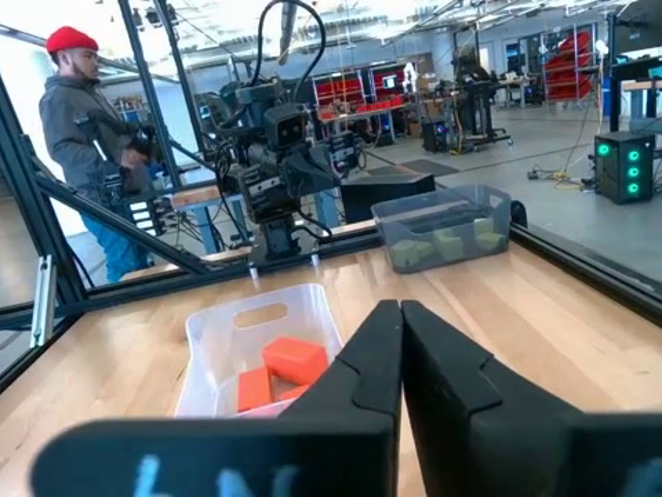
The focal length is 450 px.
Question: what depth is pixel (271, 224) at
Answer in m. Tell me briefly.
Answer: 0.790 m or so.

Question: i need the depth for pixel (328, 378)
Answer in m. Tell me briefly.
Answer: Depth: 0.066 m.

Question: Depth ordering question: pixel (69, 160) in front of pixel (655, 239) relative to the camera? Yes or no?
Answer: yes

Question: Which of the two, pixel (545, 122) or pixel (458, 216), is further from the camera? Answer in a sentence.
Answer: It would be pixel (545, 122).

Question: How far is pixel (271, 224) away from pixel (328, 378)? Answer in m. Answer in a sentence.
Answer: They're about 0.734 m apart.

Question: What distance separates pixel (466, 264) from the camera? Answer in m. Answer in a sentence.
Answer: It's roughly 0.630 m from the lens.

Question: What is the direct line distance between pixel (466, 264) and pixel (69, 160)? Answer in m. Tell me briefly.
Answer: 1.854 m

